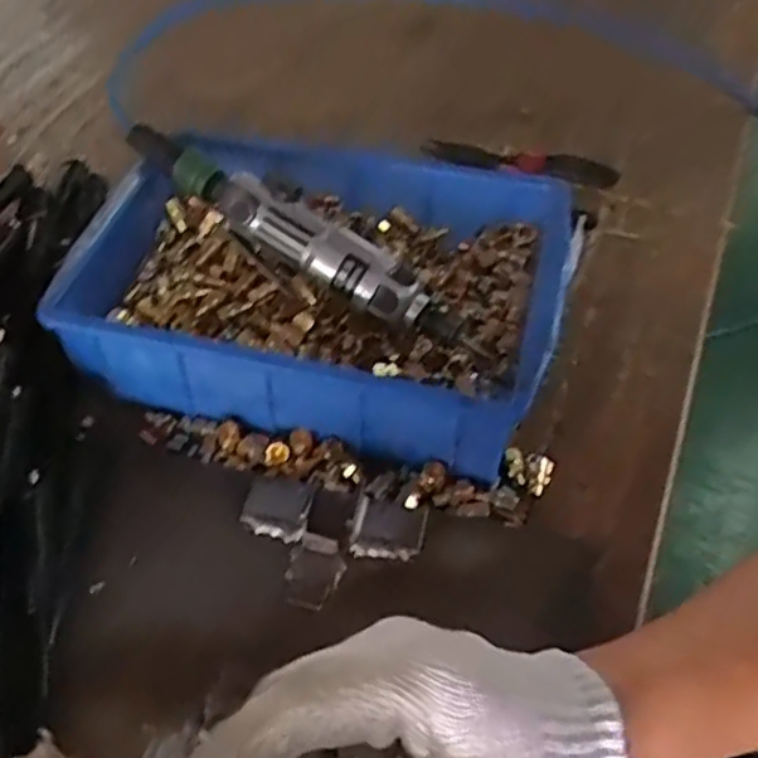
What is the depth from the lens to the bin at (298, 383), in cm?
52.4
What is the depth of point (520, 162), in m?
0.641
